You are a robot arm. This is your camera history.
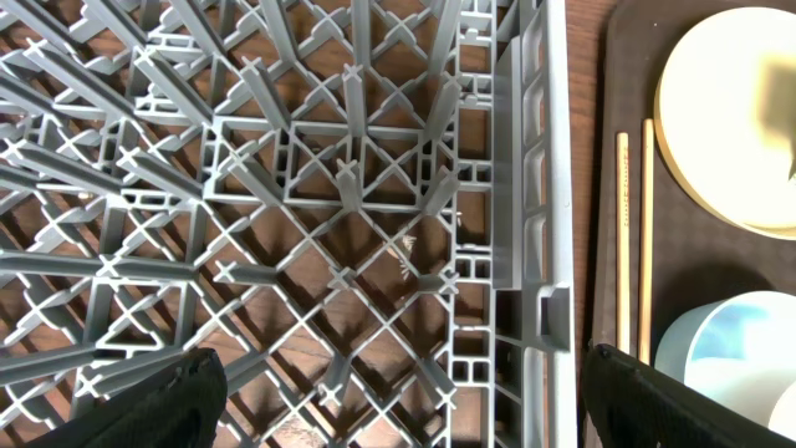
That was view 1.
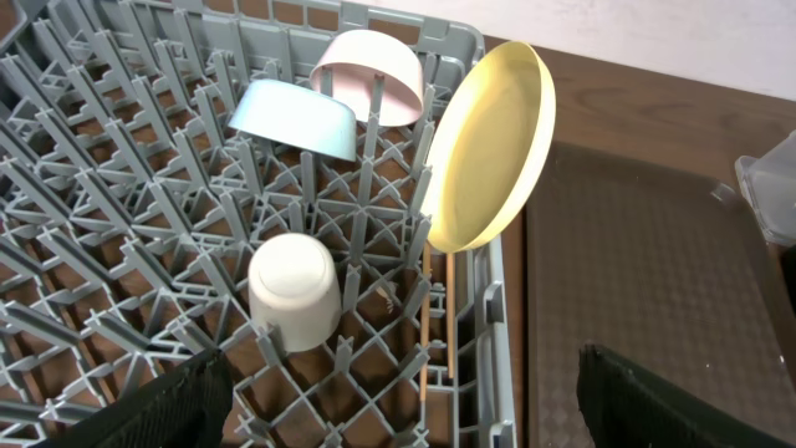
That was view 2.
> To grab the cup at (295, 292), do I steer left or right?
The cup at (295, 292)? left.
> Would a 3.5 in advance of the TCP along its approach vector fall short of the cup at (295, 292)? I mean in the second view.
yes
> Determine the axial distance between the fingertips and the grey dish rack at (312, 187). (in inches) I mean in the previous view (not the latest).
It's 7.7 in.
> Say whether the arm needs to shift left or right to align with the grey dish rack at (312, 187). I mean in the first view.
I'd say left.
